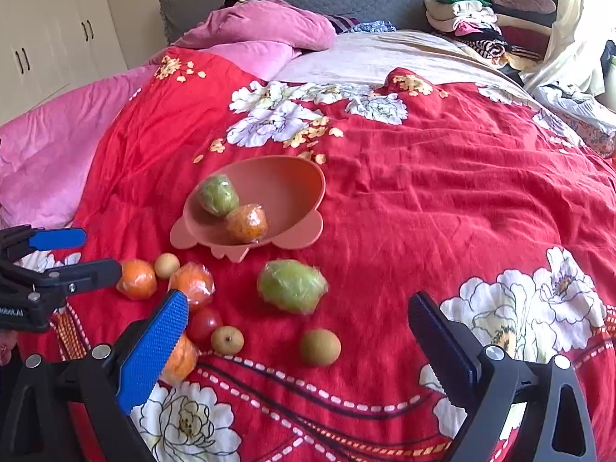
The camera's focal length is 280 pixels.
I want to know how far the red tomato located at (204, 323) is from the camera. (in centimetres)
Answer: Somewhere near 19.5 centimetres.
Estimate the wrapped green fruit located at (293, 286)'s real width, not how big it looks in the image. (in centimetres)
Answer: I'd estimate 4.6 centimetres.
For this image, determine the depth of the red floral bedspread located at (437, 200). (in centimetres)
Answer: The depth is 25.2 centimetres.
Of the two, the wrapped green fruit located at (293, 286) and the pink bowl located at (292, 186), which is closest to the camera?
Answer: It looks like the wrapped green fruit is nearer.
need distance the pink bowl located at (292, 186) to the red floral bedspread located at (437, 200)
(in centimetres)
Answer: About 15.3 centimetres.
